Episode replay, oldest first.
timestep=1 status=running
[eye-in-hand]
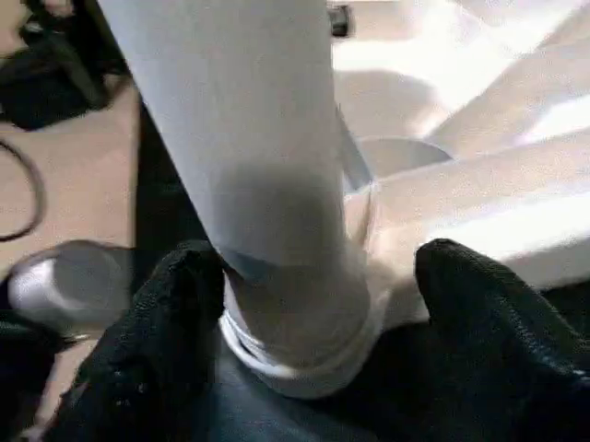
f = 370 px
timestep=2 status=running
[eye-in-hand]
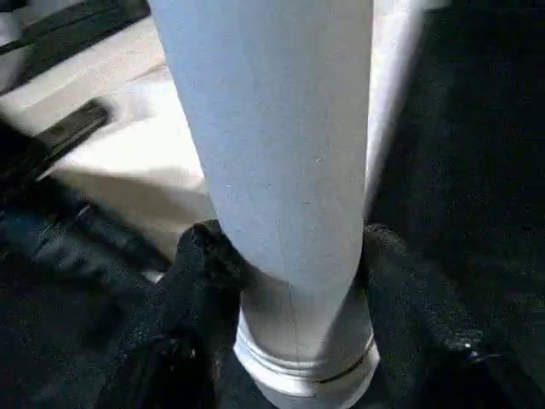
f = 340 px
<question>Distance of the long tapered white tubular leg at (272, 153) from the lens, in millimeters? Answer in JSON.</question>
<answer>{"result_mm": 63}</answer>
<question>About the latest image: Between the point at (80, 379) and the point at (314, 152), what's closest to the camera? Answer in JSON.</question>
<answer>{"result": "point at (314, 152)"}</answer>
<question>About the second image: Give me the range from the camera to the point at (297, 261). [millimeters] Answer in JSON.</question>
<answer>{"result_mm": 77}</answer>
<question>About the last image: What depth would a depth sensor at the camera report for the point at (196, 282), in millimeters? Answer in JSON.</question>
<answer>{"result_mm": 74}</answer>
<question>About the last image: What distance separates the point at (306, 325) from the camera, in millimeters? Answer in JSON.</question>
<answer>{"result_mm": 90}</answer>
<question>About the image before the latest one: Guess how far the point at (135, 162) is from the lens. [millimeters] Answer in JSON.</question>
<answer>{"result_mm": 298}</answer>
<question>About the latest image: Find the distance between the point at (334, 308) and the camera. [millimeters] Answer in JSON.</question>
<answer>{"result_mm": 88}</answer>
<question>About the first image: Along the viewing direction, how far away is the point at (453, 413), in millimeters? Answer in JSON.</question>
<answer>{"result_mm": 157}</answer>
